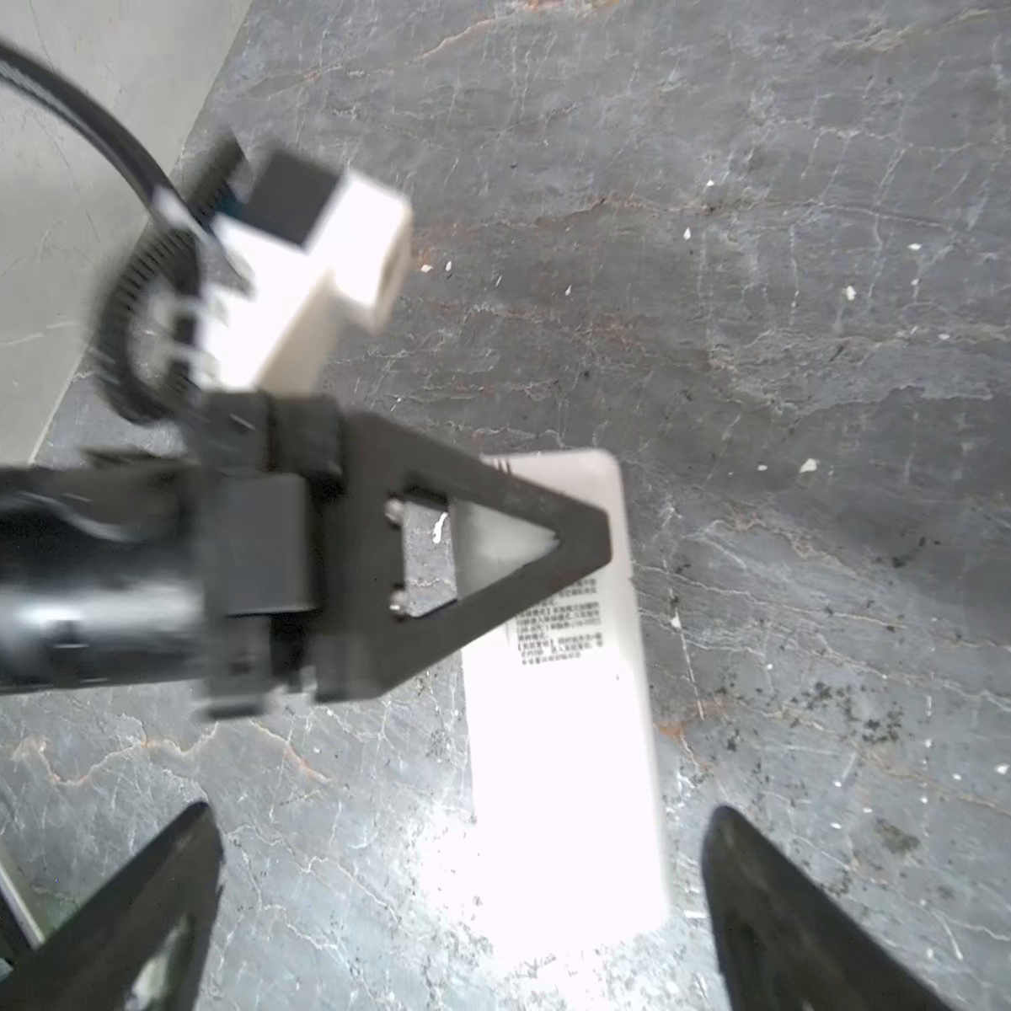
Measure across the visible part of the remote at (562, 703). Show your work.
Real size ≈ 5.3 cm
Edges: (466, 710), (648, 697)
Size in pixels = √((648 − 466)² + (710 − 697)²) = 182 px
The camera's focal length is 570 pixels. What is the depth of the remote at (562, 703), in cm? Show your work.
Depth = focal length × real size / size in pixels = 570 × 5.3 / 182 = 16.6 cm
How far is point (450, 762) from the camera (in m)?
0.262
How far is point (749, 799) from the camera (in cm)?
21.3
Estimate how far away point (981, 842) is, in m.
0.185
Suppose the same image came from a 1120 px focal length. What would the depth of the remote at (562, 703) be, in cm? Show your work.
Depth = focal length × real size / size in pixels = 1120 × 5.3 / 182 = 32.6 cm
